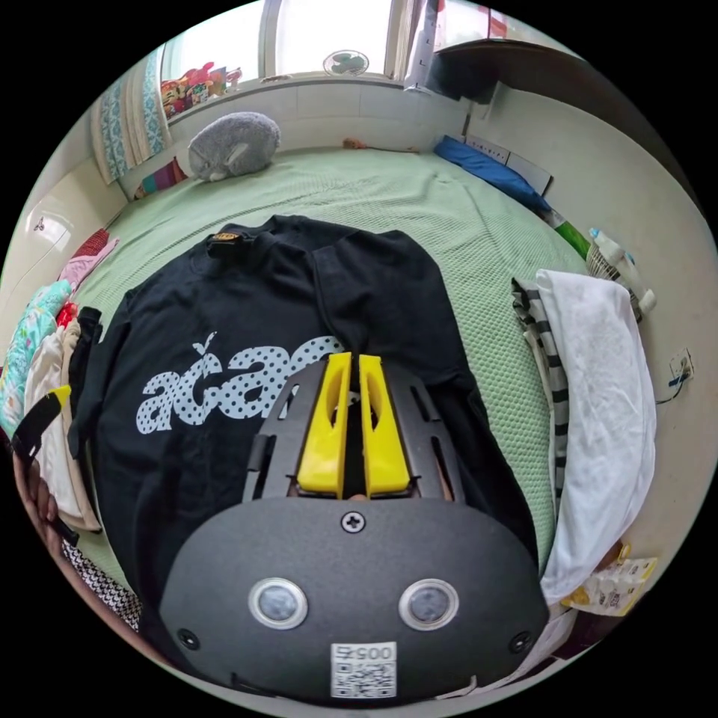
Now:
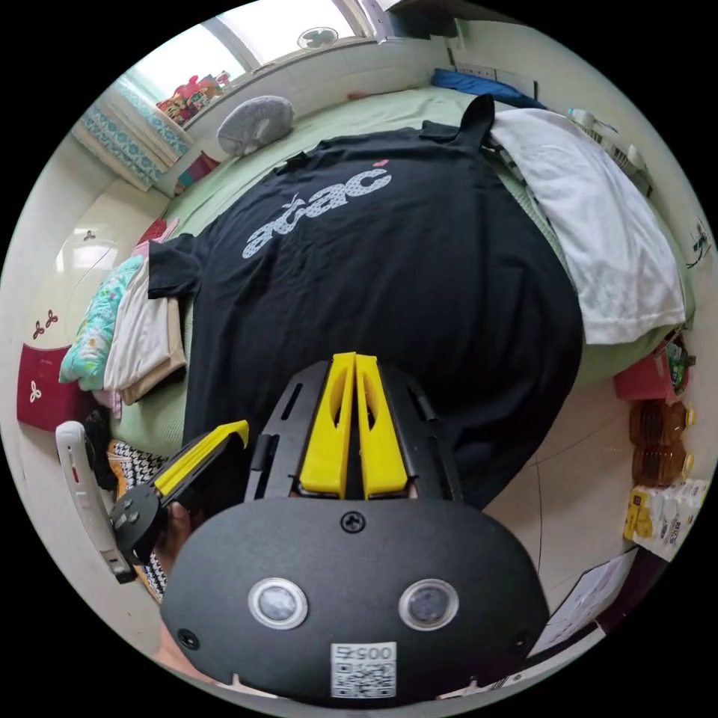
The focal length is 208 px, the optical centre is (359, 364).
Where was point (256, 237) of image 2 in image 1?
[154, 394]
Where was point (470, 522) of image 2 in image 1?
on the gripper
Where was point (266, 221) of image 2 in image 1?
[169, 364]
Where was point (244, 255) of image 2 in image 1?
[140, 422]
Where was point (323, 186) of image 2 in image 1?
[257, 336]
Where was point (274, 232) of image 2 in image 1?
[174, 412]
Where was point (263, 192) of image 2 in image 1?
[181, 285]
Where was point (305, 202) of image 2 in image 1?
[224, 364]
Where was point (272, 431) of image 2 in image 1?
on the gripper
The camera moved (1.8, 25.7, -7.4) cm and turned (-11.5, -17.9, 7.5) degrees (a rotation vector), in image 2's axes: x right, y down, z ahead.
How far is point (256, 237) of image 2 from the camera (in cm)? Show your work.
In image 1: (154, 394)
Lens distortion: too large to triangulate
Depth by eye ~ 31.9 cm
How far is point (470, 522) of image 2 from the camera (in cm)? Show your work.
In image 1: it moves with the camera, so can't triangulate
Depth by eye ~ 4.2 cm
